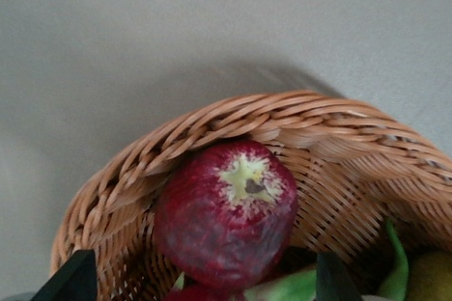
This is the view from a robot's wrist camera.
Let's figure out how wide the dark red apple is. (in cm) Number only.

6.3

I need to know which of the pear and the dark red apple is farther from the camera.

pear

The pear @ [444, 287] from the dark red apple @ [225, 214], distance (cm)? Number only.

14.8

